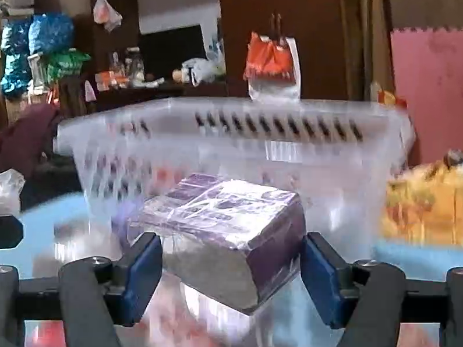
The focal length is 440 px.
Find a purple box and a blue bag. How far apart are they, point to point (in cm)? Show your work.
Purple box: at (232, 234), depth: about 12.8 cm
Blue bag: at (50, 29), depth: about 310.8 cm
Difference across the image: about 166.5 cm
Depth difference = 310.8 - 12.8 = 298.0 cm
Distance = sqrt(difference across the image^2 + depth difference^2) = sqrt(166.5^2 + 298.0^2) = 341.4 cm
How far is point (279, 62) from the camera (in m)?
2.498
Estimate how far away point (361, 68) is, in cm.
258.0
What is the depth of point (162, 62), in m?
3.252
